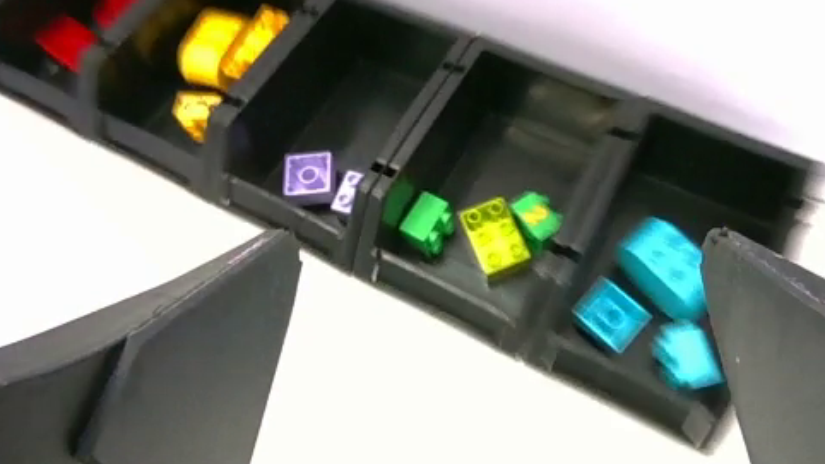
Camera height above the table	17.1 in
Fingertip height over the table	11.7 in
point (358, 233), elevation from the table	2.3 in
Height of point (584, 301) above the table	1.0 in
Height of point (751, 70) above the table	3.0 in
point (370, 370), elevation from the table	0.0 in
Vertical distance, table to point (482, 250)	0.9 in
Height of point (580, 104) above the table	2.4 in
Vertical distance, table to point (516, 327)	1.9 in
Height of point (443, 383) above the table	0.0 in
